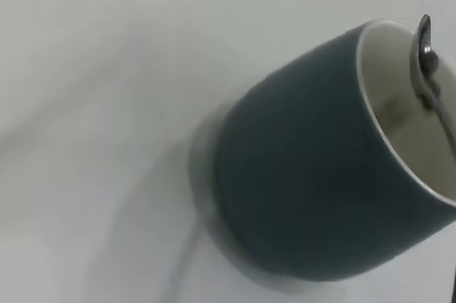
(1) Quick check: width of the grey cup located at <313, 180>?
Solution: ~9.6 centimeters
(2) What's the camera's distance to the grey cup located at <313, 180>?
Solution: ~21.8 centimeters
